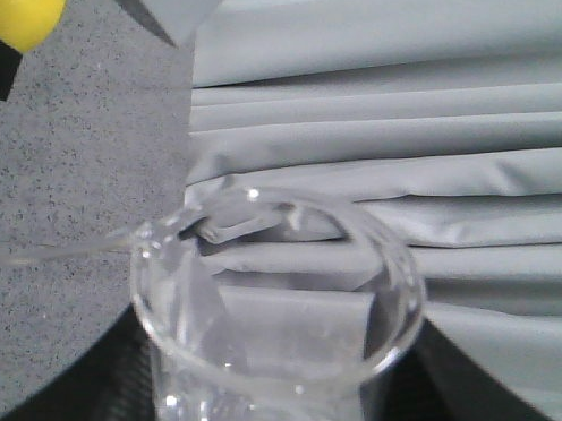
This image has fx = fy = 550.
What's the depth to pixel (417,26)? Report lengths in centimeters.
approx. 59.5 centimeters

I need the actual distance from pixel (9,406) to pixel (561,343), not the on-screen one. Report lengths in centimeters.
approx. 47.1 centimeters

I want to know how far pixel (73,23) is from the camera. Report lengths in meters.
approx. 0.424 meters

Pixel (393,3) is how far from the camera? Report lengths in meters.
approx. 0.602 meters

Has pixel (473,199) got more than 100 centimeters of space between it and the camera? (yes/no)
no

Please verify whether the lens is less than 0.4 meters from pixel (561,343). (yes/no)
no

